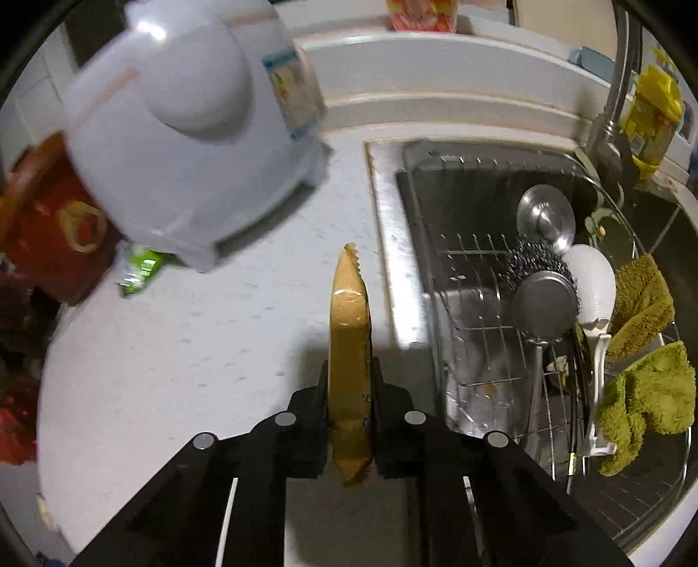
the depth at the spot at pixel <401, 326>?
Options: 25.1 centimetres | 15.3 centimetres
15.3 centimetres
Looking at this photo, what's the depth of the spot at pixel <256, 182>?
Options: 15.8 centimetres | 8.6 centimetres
15.8 centimetres
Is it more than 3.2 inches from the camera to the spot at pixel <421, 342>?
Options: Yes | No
Yes
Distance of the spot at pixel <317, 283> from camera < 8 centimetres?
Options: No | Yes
No
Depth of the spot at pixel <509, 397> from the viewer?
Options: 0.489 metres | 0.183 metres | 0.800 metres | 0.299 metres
0.183 metres
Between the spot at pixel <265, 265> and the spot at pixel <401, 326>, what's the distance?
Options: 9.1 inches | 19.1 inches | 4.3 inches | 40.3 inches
4.3 inches
